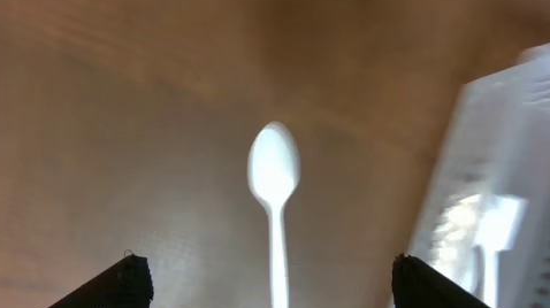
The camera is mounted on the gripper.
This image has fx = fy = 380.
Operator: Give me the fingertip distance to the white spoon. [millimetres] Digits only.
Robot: 205
